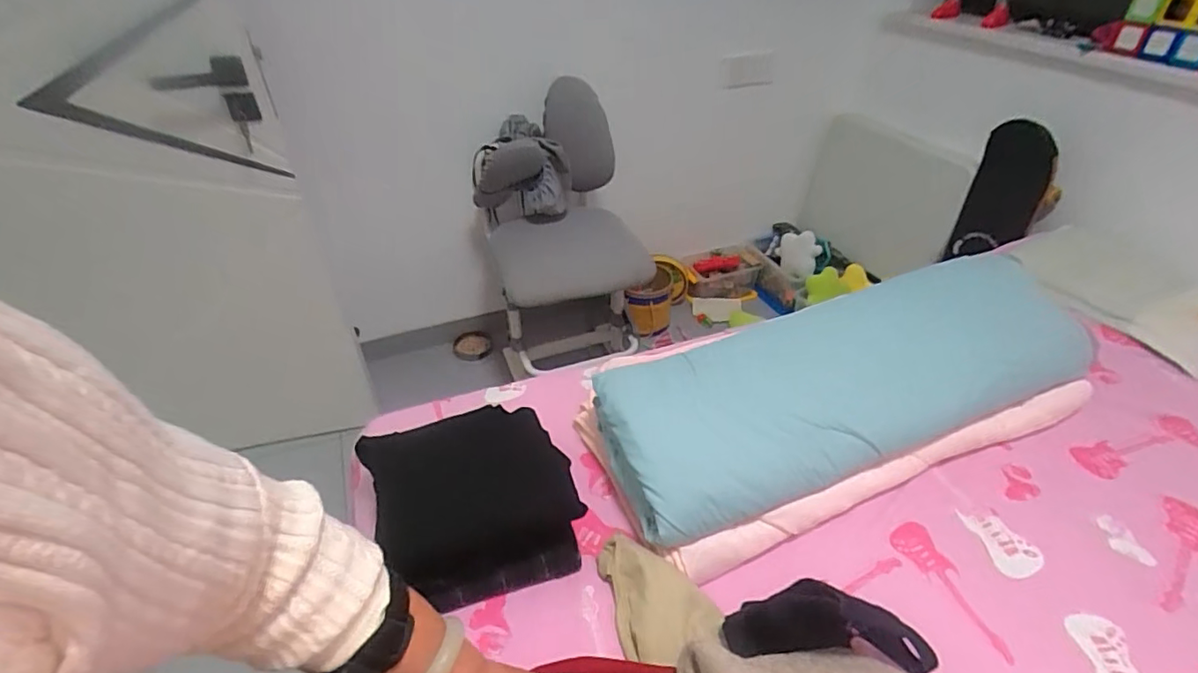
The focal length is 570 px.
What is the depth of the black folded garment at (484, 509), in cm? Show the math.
Edges: (374, 539), (576, 489)
Real size ≈ 29.5 cm
Size in the image = sqrt((576 - 374)^2 + (539 - 489)^2) = 208 px
Depth = focal length * real size / size in the image = 570 * 29.5 / 208 = 80.8 cm
